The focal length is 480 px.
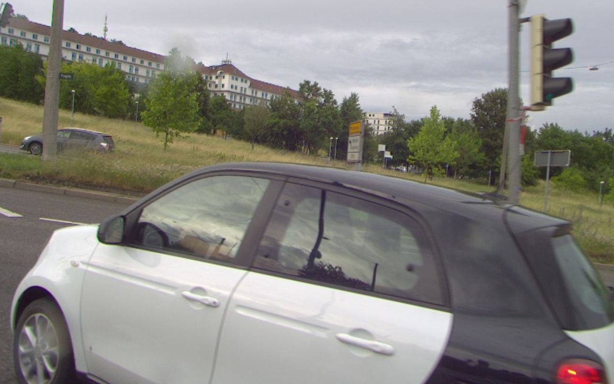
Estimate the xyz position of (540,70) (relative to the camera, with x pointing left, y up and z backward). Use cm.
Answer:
(-222, 111, -439)

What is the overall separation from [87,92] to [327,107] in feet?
109

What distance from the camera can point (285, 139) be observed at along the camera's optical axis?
75.3 meters

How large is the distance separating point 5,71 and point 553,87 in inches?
3665

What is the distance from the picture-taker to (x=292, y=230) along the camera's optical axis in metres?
3.75

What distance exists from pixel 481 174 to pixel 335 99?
24.6 m

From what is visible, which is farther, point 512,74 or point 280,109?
point 280,109

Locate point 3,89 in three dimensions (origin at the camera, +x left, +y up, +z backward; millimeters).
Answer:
(49761, 16241, -79590)

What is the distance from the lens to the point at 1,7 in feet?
69.3

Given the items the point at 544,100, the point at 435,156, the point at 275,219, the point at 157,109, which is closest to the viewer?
the point at 275,219

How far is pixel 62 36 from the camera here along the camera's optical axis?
16.0m

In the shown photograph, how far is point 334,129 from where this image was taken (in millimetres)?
72030

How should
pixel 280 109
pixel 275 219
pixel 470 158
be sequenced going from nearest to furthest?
pixel 275 219
pixel 470 158
pixel 280 109

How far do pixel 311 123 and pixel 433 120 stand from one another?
3417 centimetres

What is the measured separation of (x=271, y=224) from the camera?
3.70 metres

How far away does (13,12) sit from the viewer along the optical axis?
21.3 meters

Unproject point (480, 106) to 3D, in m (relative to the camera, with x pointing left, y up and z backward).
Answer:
(-26.37, 12.55, -70.92)

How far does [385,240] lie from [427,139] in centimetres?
3735

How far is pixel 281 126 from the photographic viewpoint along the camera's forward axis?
237ft

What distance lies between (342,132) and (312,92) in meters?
7.86

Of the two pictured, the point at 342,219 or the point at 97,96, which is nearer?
the point at 342,219

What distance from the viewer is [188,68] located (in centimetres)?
3505

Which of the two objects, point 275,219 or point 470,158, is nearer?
point 275,219
